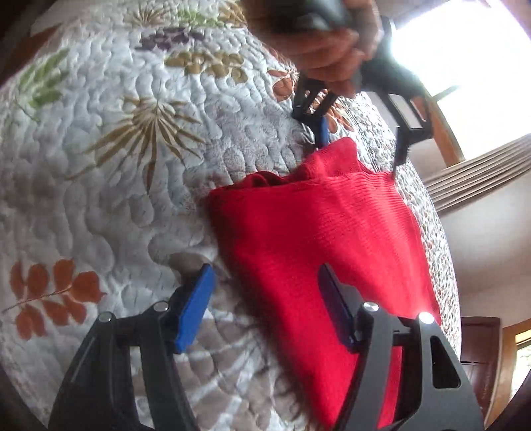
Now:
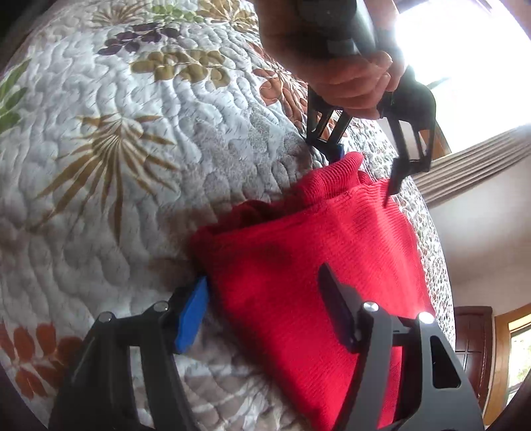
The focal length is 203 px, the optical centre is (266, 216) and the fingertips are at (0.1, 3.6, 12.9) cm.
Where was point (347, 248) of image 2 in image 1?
[346, 220]
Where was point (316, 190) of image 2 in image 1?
[317, 167]
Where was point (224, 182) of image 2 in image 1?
[240, 156]
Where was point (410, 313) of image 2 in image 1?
[412, 305]
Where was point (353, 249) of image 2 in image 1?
[352, 223]
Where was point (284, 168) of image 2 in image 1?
[292, 152]
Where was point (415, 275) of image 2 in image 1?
[418, 264]
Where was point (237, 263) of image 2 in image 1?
[247, 219]
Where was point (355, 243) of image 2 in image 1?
[355, 219]
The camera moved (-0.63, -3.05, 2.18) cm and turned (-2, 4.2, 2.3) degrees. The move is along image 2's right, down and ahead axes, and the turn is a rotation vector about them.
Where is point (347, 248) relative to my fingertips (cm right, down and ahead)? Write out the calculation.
In image 1: (346, 220)
Lens distortion: small
Without the rotation = (346, 220) rotated by (2, -4.2, -2.3) degrees = (329, 210)
Shift in y = 210 - 248 = -38 px
Pixels from centre = 210 - 216 = -6 px
Depth = (focal length * move down - pixels from centre * move ahead) / shift = (203 * (-3.05) - (-6) * 2.18) / (-38) = (-619.15 - (-13.08)) / (-38) = -606.07 / (-38) = 15.9 cm
Right of the camera ~ 6.7 cm
Down from the camera ~ 2.6 cm
From the fingertips = (right, down, depth) - fingertips = (6.7, 2.6, 15.9) - (0.1, 3.6, 12.9) = (6.6, -1.0, 3.0) cm
Between the fingers? no
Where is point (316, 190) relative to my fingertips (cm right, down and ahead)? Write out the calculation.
In image 1: (317, 167)
Lens distortion: small
Without the rotation = (317, 167) rotated by (2, -4.2, -2.3) degrees = (300, 159)
Shift in y = 159 - 190 = -31 px
Pixels from centre = 159 - 216 = -57 px
Depth = (focal length * move down - pixels from centre * move ahead) / shift = (203 * (-3.05) - (-57) * 2.18) / (-31) = (-619.15 - (-124.26)) / (-31) = -494.89 / (-31) = 16.0 cm
Right of the camera = (x - centre x) * depth / focal length = (316 - 266) * 16.0 / 203 = 3.9 cm
Down from the camera = (y - centre y) * depth / focal length = (190 - 216) * 16.0 / 203 = -2.0 cm
From the fingertips = (right, down, depth) - fingertips = (3.9, -2.0, 16.0) - (0.1, 3.6, 12.9) = (3.8, -5.6, 3.1) cm
Between the fingers? no
